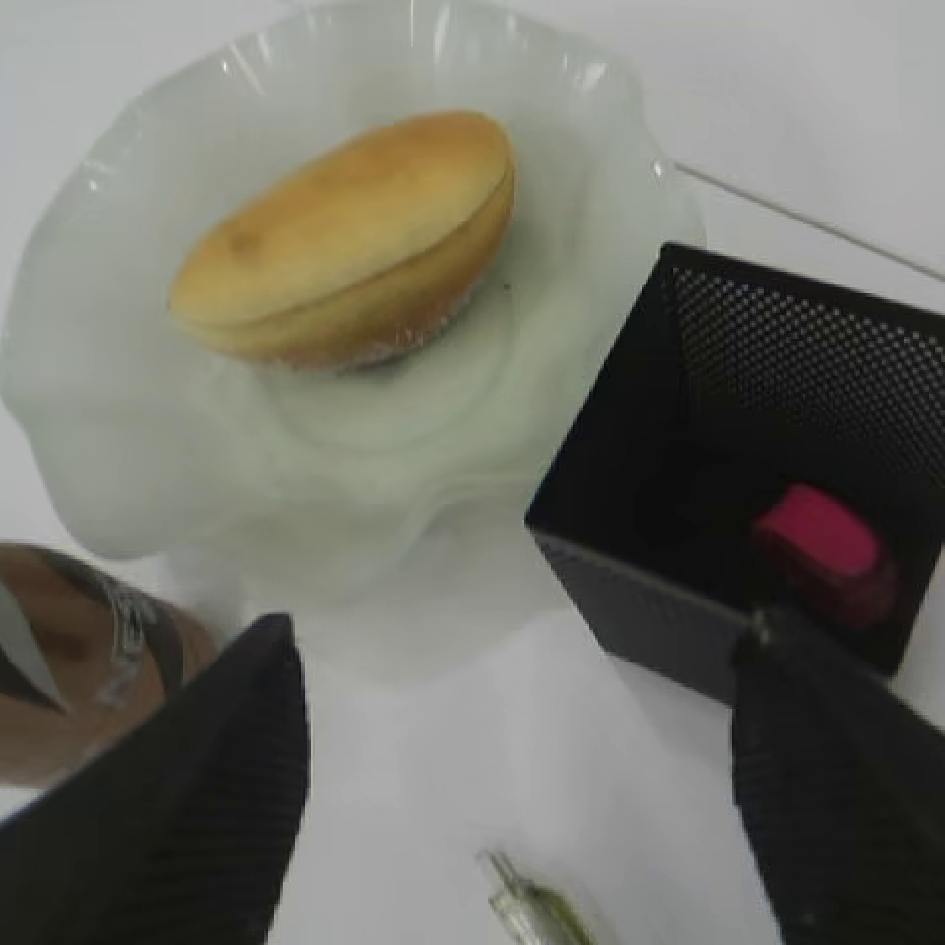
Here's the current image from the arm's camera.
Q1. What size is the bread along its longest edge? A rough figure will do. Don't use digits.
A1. four inches

